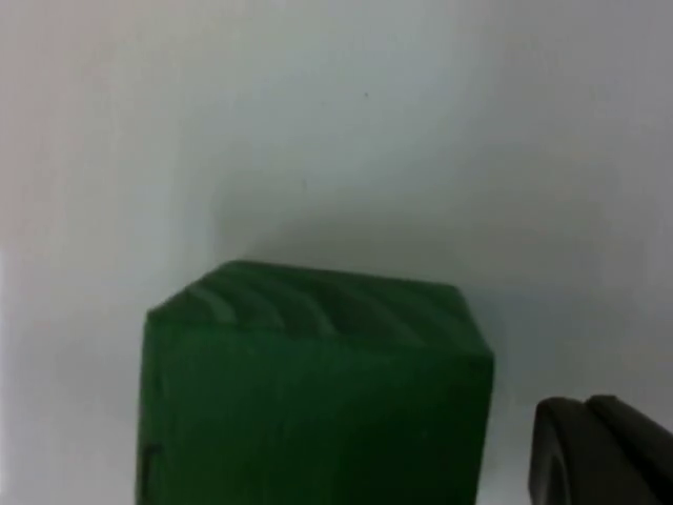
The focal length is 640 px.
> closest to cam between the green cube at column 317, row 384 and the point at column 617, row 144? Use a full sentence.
Comparing how far the green cube at column 317, row 384 and the point at column 617, row 144 are from the camera, the nearer is the green cube at column 317, row 384.
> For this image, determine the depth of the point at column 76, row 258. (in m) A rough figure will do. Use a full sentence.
From the viewpoint of this photo, the point at column 76, row 258 is 0.14m away.
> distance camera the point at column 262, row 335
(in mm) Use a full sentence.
The distance from the camera to the point at column 262, row 335 is 87mm.
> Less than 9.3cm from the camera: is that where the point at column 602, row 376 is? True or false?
False
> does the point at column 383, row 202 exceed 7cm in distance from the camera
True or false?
True
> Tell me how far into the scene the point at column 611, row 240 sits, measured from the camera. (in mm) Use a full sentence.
The distance from the camera to the point at column 611, row 240 is 132mm.
